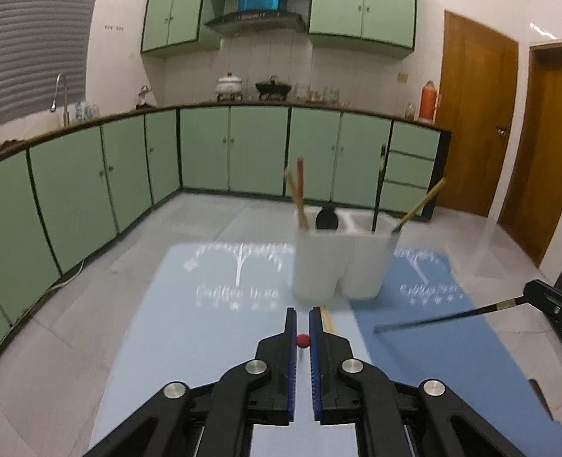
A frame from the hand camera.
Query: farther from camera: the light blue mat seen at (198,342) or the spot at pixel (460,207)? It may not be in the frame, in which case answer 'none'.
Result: the spot at pixel (460,207)
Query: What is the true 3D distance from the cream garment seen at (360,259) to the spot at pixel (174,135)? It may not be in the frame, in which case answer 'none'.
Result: none
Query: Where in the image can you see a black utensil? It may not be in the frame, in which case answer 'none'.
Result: (328,218)
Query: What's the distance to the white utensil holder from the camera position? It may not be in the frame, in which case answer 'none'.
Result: about 1.2 feet
